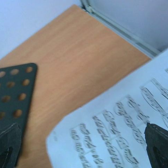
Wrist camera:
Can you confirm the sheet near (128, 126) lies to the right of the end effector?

Yes

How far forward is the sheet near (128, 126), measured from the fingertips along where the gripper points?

3.3 in

